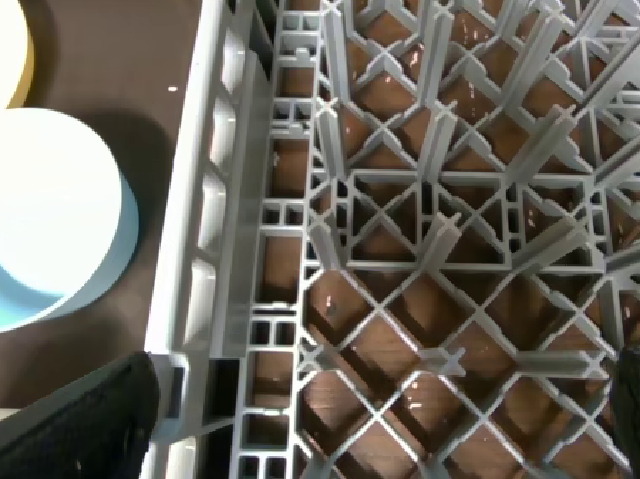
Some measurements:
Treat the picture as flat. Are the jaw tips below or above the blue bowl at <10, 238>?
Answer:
Below.
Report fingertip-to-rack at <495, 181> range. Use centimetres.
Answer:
Approx. 20.1 cm.
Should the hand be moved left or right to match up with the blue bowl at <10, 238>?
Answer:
Left.
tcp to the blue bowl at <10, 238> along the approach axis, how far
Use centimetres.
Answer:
Approx. 17.0 cm.
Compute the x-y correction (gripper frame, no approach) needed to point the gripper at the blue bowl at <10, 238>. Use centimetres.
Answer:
Left 21.9 cm, then down 5.1 cm.
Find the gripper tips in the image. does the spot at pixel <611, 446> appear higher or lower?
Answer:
Lower.
